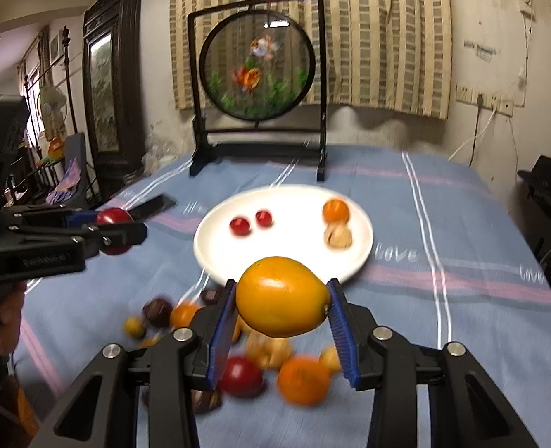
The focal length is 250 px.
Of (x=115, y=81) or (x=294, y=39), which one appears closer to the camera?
(x=294, y=39)

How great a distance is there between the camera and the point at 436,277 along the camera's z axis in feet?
0.921

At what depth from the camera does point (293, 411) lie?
0.583 ft

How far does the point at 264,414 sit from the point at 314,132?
0.569 meters

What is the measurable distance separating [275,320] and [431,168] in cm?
63.6

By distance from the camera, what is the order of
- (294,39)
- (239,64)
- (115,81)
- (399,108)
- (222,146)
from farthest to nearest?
(115,81) → (399,108) → (222,146) → (239,64) → (294,39)

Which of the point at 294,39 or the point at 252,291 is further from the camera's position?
the point at 294,39

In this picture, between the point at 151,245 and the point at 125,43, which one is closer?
the point at 151,245

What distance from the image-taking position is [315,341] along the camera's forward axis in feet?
0.789

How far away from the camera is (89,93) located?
52.51 inches

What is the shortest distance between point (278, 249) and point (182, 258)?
0.145 metres

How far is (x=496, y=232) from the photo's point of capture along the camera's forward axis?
334 millimetres

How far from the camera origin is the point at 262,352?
0.206 metres

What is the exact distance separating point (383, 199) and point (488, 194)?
306mm

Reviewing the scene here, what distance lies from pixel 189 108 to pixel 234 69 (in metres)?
0.941

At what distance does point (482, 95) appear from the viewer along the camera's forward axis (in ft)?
2.538

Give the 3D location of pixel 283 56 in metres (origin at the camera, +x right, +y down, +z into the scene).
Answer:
(0.015, -0.390, 0.499)

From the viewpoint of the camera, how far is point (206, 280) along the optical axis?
32.3cm

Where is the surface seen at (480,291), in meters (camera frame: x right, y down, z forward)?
(0.266, 0.089, 0.242)

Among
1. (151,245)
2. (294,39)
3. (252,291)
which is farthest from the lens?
(294,39)

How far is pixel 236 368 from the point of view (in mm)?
186

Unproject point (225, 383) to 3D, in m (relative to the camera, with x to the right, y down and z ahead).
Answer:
(-0.043, 0.134, 0.181)

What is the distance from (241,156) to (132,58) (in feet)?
4.378
